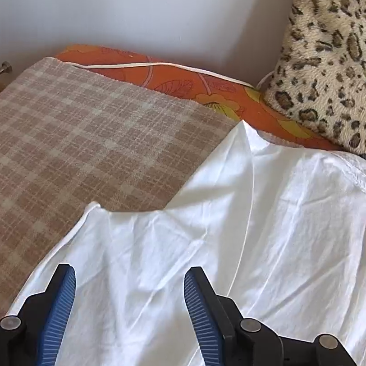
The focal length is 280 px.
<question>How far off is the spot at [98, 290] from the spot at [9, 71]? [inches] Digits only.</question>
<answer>34.1</answer>
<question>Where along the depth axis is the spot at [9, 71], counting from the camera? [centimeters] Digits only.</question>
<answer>72.8</answer>
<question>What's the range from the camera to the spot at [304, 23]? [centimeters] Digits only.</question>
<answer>27.2</answer>
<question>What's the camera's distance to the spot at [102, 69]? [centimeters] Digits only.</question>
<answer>36.6</answer>
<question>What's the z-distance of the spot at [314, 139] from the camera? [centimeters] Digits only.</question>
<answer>32.6</answer>
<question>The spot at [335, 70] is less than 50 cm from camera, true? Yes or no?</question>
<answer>Yes</answer>
